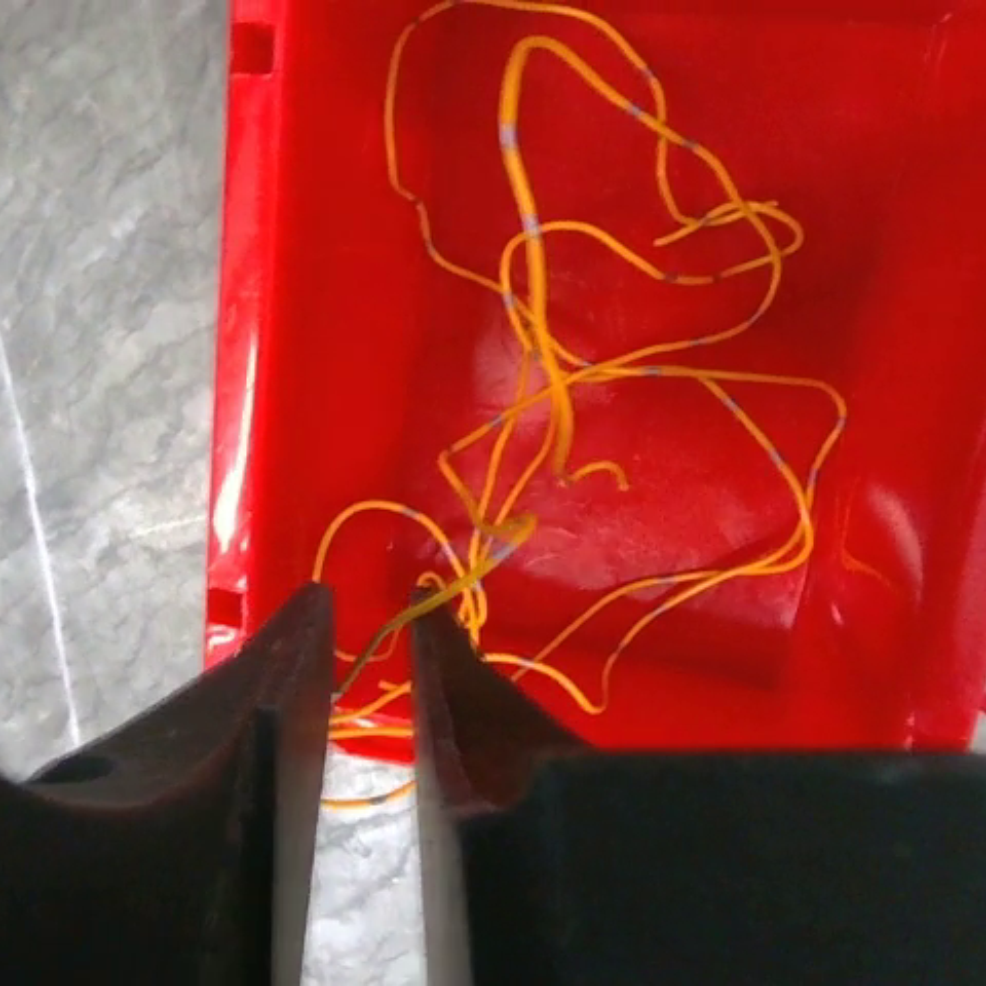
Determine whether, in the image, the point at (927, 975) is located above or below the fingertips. Below
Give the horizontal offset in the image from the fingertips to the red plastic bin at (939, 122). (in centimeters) Right: 10.6 cm
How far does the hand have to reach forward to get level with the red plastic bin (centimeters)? 7.8 cm
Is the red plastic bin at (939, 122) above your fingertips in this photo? Yes
